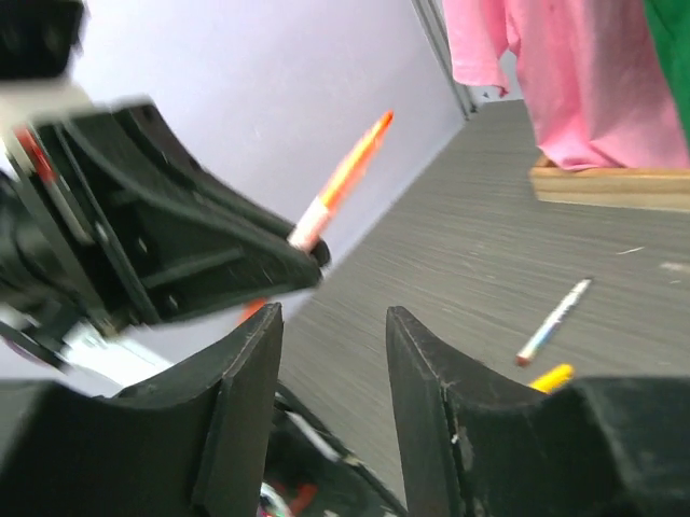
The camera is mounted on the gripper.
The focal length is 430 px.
Prompt: Estimate depth: the orange-cored pen.
Response: 6.5 inches

Prompt: Which side of the fingers is the orange-cored pen on, and how far over?
Response: Right 0.3 inches

